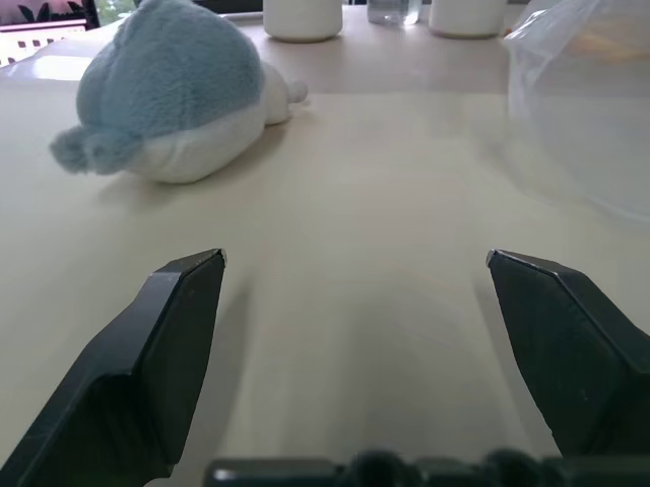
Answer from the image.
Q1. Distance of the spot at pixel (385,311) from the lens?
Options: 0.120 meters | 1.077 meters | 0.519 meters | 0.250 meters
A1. 0.120 meters

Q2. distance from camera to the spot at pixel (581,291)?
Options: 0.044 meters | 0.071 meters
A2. 0.071 meters

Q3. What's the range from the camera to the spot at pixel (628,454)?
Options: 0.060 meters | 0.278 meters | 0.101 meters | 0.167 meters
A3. 0.060 meters

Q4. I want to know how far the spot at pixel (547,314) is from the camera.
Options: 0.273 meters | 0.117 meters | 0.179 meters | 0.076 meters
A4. 0.076 meters

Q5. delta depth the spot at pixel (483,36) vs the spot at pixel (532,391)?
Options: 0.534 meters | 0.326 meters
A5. 0.326 meters

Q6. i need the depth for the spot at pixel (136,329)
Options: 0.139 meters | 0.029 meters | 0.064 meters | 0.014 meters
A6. 0.064 meters

